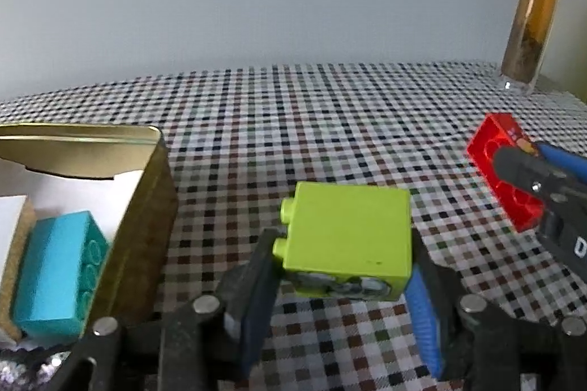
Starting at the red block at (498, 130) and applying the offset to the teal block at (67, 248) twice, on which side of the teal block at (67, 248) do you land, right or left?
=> left
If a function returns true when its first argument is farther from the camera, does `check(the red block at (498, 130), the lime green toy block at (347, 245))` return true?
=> yes
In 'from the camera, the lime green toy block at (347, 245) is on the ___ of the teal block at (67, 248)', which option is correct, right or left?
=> right
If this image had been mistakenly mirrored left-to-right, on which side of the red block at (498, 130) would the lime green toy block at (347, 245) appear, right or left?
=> right
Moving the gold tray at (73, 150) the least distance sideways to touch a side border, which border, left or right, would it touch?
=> left
